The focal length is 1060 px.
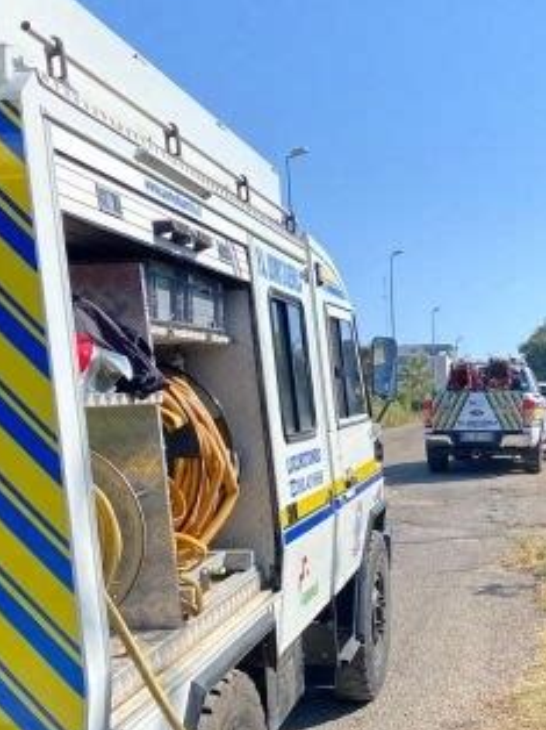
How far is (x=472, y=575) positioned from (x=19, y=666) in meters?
8.41

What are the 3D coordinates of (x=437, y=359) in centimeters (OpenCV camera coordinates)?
(315, -11, 2005)

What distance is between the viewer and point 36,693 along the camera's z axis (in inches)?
87.9

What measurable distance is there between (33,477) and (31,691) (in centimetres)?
45

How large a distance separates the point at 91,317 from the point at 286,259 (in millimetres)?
1880

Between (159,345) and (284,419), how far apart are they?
0.67m

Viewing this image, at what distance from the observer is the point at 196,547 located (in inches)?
139

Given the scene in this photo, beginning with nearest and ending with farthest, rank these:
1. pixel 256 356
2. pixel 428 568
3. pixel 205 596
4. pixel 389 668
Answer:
1. pixel 205 596
2. pixel 256 356
3. pixel 389 668
4. pixel 428 568

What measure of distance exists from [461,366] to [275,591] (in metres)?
16.6

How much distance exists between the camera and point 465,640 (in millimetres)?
7706

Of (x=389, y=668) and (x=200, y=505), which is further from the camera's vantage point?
(x=389, y=668)

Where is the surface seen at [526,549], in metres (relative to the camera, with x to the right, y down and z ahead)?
(2.70, 1.97, 11.03)

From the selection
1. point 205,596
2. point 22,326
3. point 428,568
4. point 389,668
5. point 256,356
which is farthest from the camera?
point 428,568

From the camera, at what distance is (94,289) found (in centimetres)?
343

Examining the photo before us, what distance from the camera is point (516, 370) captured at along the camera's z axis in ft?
65.4

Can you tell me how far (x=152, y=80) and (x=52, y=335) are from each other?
2154mm

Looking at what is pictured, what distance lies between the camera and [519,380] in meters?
19.8

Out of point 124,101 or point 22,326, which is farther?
point 124,101

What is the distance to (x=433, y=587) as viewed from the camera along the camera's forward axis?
968 centimetres

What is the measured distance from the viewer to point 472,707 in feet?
19.9

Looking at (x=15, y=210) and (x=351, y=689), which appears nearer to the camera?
(x=15, y=210)

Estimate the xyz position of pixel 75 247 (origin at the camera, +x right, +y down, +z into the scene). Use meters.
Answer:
(-0.64, -0.38, 3.56)

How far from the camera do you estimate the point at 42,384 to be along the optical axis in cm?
227
